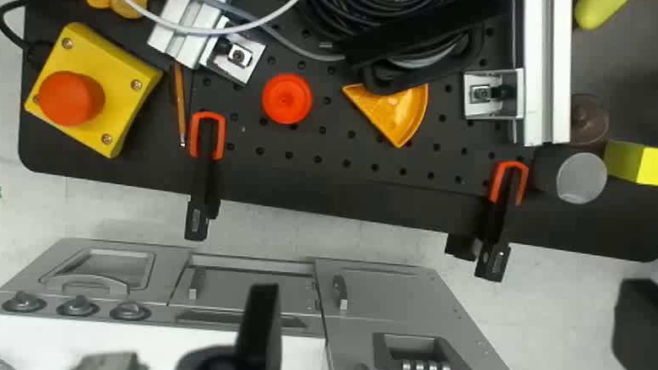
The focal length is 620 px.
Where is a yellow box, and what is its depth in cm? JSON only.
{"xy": [86, 55], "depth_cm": 47.7}
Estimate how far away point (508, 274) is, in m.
1.400
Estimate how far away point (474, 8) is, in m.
0.483
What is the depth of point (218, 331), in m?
0.885
